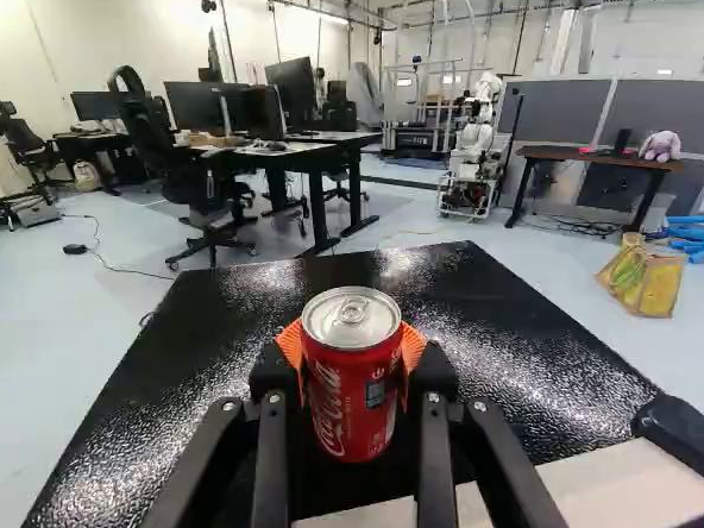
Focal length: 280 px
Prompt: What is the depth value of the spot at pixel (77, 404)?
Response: 109.7cm.

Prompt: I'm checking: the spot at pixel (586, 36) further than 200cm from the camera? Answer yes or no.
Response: Yes.

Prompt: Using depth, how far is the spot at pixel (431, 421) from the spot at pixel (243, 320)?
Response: 26.4cm.

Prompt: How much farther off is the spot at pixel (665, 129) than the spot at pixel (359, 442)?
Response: 212.1cm.

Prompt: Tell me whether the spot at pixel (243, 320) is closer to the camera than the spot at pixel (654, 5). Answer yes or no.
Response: Yes.

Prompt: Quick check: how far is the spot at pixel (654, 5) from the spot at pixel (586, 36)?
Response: 482.9cm.

